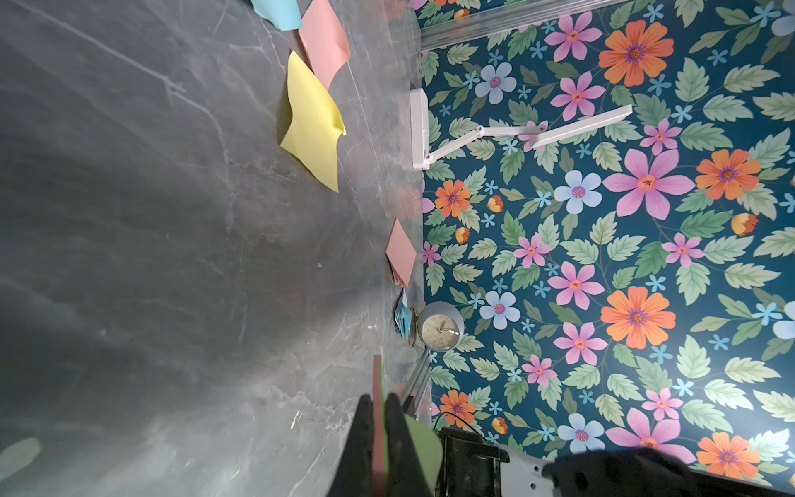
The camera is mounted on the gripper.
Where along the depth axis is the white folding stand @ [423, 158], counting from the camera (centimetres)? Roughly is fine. 56 cm
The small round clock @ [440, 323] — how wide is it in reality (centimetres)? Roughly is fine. 9 cm
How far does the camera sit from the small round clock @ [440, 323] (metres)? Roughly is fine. 0.52 m
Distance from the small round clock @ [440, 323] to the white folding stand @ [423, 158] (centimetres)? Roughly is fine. 31 cm
